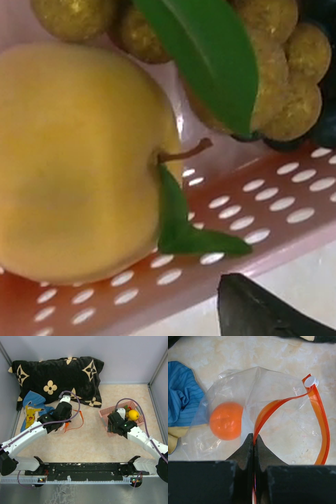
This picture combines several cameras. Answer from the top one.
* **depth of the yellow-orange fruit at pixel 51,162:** 149 millimeters
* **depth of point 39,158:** 148 millimeters
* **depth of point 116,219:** 158 millimeters
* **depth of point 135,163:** 159 millimeters
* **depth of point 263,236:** 166 millimeters
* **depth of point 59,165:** 149 millimeters
